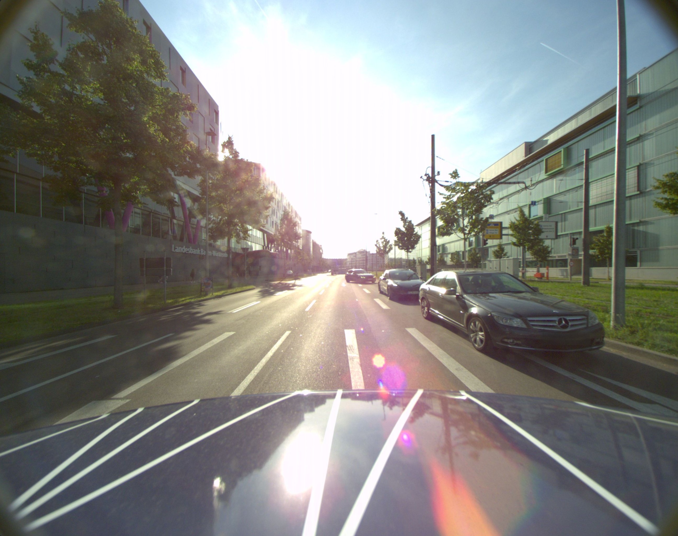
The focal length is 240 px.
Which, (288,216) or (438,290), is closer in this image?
(438,290)

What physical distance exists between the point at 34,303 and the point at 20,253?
6.30 meters

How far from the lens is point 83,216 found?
19899 millimetres

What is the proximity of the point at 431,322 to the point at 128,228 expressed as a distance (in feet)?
98.3

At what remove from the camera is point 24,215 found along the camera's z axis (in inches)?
645

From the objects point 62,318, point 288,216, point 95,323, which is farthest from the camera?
point 288,216

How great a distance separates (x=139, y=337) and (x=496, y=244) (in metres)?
67.8

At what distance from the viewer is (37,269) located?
15.5 meters

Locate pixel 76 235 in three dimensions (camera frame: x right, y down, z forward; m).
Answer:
(-19.74, -2.63, 17.81)

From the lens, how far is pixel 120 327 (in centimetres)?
763

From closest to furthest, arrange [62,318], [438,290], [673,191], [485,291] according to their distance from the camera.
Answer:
[485,291] < [438,290] < [62,318] < [673,191]

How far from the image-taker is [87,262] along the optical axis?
18602mm

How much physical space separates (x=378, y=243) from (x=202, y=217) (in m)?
22.1

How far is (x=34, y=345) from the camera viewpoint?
570 cm

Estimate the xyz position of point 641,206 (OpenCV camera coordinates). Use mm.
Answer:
(37925, -8027, 29993)

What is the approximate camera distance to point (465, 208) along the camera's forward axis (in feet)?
38.4

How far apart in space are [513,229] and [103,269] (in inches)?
1400

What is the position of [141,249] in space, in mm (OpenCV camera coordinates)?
(-19689, -2132, 23631)

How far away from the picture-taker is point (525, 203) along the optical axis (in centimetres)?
4858

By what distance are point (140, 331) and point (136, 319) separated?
2052mm

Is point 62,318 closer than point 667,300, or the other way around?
point 62,318

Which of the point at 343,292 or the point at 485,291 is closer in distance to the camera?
the point at 485,291

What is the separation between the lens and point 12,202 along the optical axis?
617 inches
